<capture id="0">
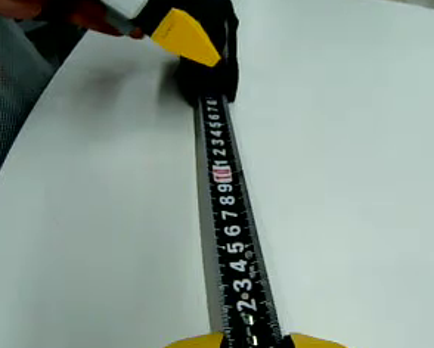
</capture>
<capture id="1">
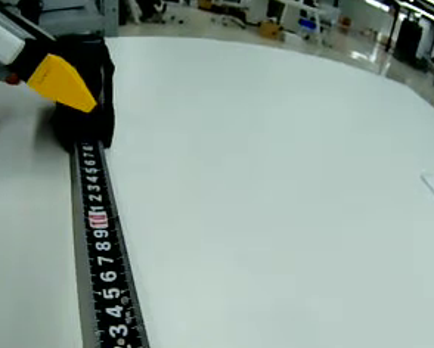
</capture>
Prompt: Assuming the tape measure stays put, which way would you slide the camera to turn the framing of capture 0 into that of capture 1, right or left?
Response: right

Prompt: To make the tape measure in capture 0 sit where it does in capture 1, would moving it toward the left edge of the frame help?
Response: yes

